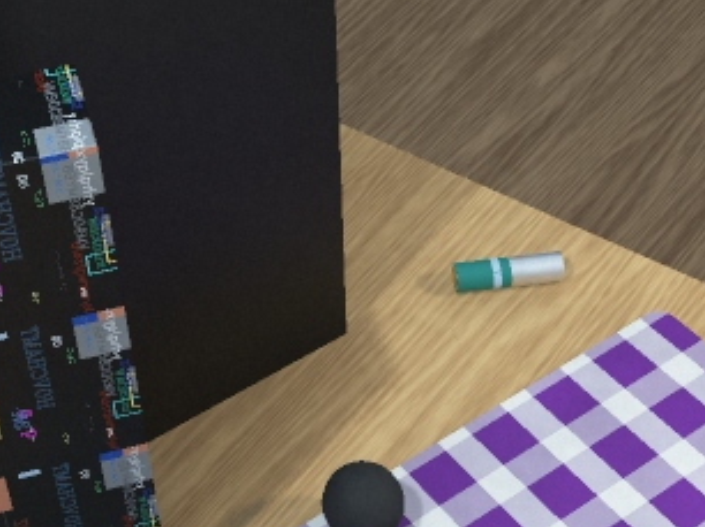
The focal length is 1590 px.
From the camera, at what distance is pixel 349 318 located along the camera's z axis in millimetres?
957

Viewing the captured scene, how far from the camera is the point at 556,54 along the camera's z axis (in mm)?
2426

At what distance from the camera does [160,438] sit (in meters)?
0.895

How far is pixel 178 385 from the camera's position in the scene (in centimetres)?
87.9

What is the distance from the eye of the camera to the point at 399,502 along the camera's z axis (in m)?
0.822

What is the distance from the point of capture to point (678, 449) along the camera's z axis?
0.881 m

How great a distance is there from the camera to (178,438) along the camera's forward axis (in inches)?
35.22

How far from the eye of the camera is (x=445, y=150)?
2274 millimetres
